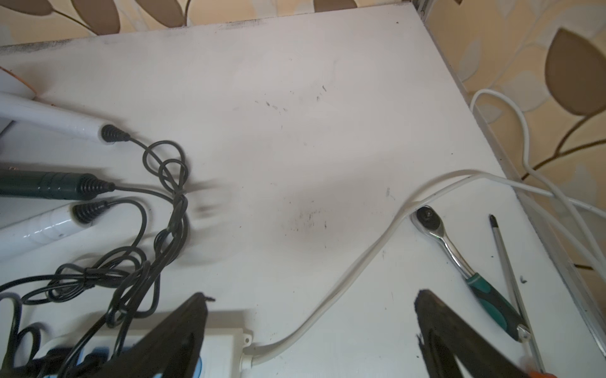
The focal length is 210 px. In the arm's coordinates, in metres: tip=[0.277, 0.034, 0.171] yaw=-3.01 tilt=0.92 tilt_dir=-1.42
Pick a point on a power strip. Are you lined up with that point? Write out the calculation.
Power strip: pixel (224, 343)
Spot straight below the gripper: (311, 300)
Error right in the image ~ -0.083 m
Error up in the image ~ -0.035 m
Image right, in the arm's axes = (cos(yaw), sin(yaw)) = (cos(-3.01), sin(-3.01)) = (-0.991, -0.131)
Image up, in the arm's axes = (-sin(yaw), cos(yaw)) = (0.131, -0.991)
Move = error right * image right + error up * image up = -0.083 * (-0.991, -0.131) + (-0.035) * (0.131, -0.991) = (0.078, 0.046) m
Target = tip + move = (0.277, 0.034) + (0.078, 0.046) = (0.355, 0.080) m
Length of the move = sqrt(0.078**2 + 0.046**2) = 0.091 m
Lined up (within 0.02 m)? 0.091 >= 0.02, so no
